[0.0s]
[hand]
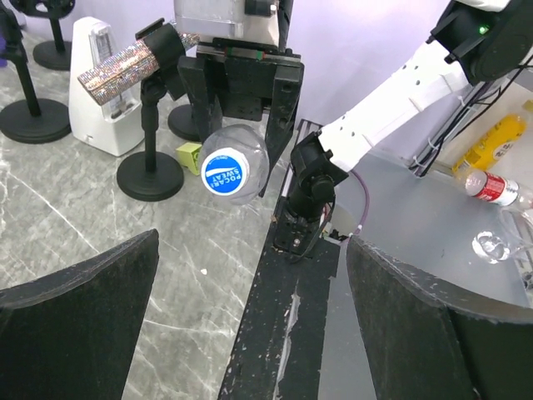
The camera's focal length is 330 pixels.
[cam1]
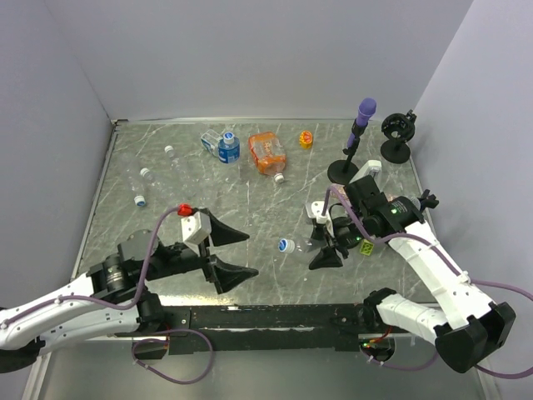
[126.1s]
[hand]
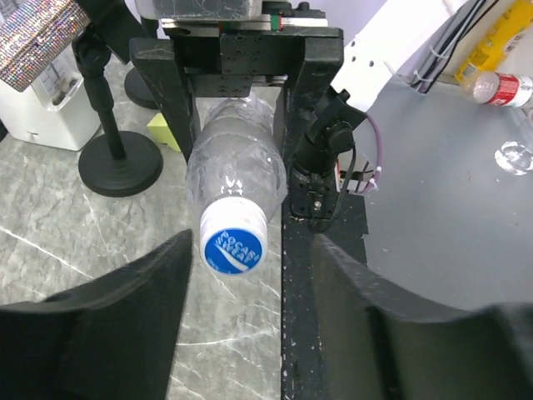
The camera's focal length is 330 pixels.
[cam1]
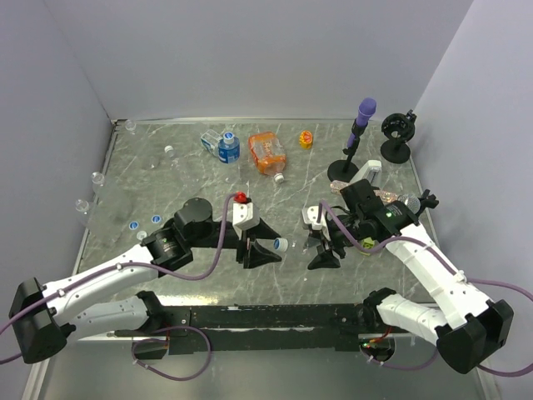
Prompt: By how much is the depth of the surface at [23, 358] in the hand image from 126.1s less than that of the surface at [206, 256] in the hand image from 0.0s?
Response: 44.4cm

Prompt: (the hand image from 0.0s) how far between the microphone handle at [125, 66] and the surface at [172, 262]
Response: 26.5cm

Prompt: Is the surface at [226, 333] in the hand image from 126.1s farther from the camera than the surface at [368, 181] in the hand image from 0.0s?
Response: no

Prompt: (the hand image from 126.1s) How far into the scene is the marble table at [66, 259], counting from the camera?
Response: 37.6cm

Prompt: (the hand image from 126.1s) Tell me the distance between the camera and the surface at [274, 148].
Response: 19.3cm

